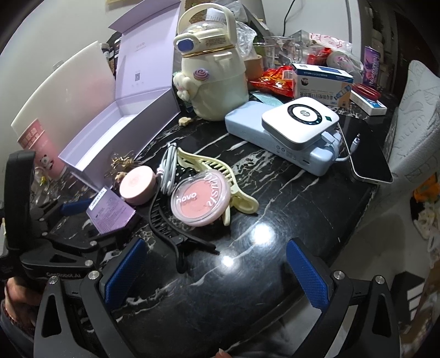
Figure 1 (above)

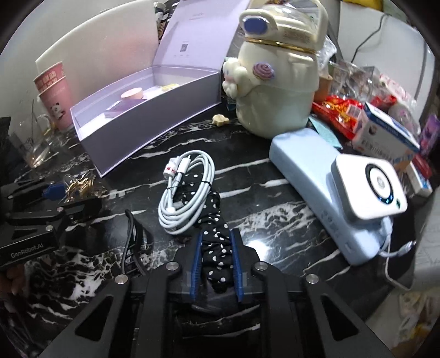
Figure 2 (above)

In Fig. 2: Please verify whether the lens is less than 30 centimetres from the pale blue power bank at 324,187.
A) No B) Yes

B

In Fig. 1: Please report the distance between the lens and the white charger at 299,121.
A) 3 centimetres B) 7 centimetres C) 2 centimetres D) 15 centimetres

D

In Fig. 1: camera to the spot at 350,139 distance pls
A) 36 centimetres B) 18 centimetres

B

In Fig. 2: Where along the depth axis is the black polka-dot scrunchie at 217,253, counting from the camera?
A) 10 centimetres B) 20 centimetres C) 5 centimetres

A

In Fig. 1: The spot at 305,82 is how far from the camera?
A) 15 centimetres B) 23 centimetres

B

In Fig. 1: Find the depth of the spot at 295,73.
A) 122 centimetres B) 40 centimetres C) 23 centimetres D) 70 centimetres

C

